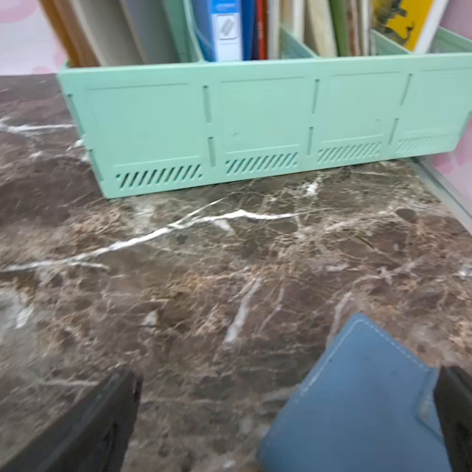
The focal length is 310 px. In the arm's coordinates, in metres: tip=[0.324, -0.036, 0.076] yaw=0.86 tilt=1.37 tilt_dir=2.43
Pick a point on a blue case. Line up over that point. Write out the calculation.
Blue case: pixel (361, 411)
Going straight down, the gripper lands at: (279, 435)
Offset right in the picture: about 0.032 m
Offset up in the picture: about 0.009 m
Picture right, in the arm's axes = (cos(yaw), sin(yaw)) = (cos(0.86), sin(0.86)) = (0.652, 0.758)
Picture up, in the arm's axes = (-sin(yaw), cos(yaw)) = (-0.758, 0.652)
Move = offset right * picture right + offset up * picture up = 0.032 * (0.652, 0.758) + 0.009 * (-0.758, 0.652) = (0.014, 0.030) m
New position = tip + move = (0.324, -0.036) + (0.014, 0.030) = (0.338, -0.006) m
Length of the move = sqrt(0.014^2 + 0.030^2) = 0.033 m
Lined up to begin with (within 0.02 m)? 0.033 >= 0.02, so no
